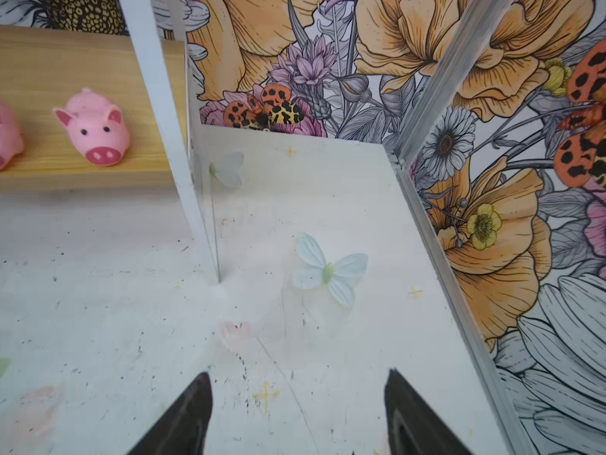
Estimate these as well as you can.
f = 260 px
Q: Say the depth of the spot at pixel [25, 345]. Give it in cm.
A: ~23 cm.
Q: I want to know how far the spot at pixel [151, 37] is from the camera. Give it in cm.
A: ~12 cm.
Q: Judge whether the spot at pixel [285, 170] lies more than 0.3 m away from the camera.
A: Yes.
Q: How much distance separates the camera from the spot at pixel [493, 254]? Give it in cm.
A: ~38 cm.
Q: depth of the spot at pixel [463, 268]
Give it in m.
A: ~0.43 m.
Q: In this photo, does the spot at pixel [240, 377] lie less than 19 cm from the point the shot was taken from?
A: No.
